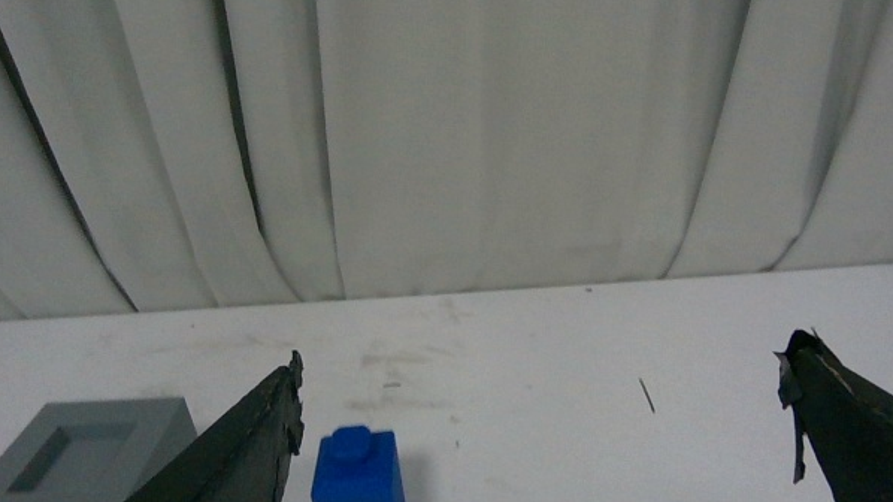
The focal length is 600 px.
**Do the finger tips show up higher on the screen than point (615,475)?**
Yes.

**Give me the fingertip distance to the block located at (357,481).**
It measures 262mm.

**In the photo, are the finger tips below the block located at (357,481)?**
No.

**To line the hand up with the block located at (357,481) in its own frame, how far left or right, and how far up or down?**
Move the gripper 70mm left and 211mm down.

